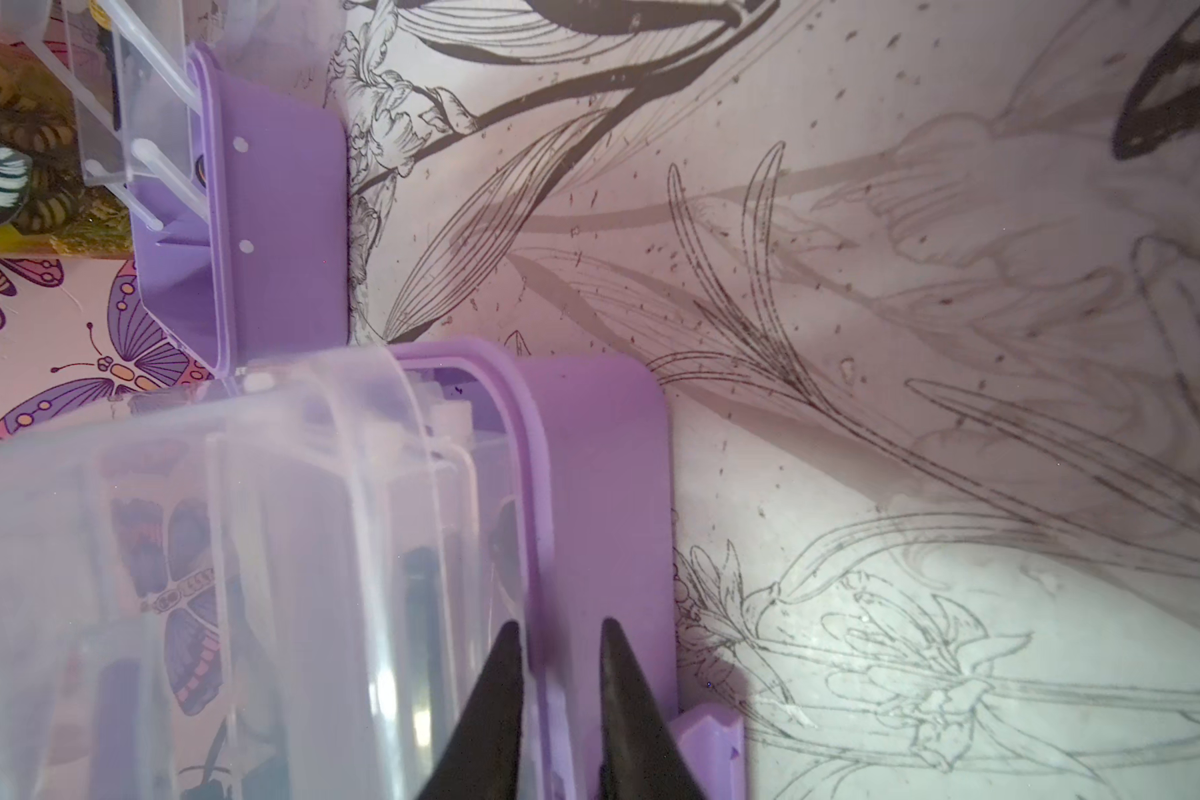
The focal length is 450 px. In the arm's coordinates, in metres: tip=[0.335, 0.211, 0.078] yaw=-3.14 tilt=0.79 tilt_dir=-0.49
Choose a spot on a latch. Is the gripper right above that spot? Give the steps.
Latch: pixel (706, 749)
Where the gripper would land: (559, 648)
Offset right in the picture ≈ 0.011 m
Offset up in the picture ≈ -0.055 m
Picture right, in the arm's axes = (cos(yaw), sin(yaw)) = (cos(-3.14), sin(-3.14)) = (-1.000, -0.002)
Picture up, in the arm's axes = (-sin(yaw), cos(yaw)) = (0.002, -1.000)
Move = offset right × picture right + offset up × picture up = 0.011 × (-1.000, -0.002) + (-0.055) × (0.002, -1.000) = (-0.011, 0.055) m
New position = tip + move = (0.335, 0.211) + (-0.011, 0.055) = (0.324, 0.266) m
Length of the move = √((-0.011)² + 0.055²) = 0.056 m
Lined up (within 0.02 m)? 0.056 ≥ 0.02, so no
